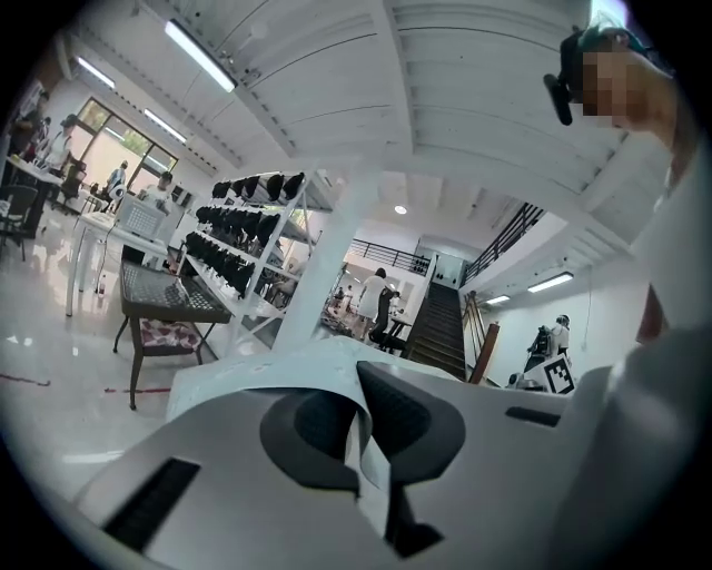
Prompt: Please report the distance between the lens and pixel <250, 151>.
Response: 8.6 ft or so.

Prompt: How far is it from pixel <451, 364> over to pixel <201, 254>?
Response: Around 14.3 ft, point to point.

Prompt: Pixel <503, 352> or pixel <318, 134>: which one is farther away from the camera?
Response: Pixel <503, 352> is further away.

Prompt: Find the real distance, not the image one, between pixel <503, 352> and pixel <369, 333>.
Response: About 14.1 ft.

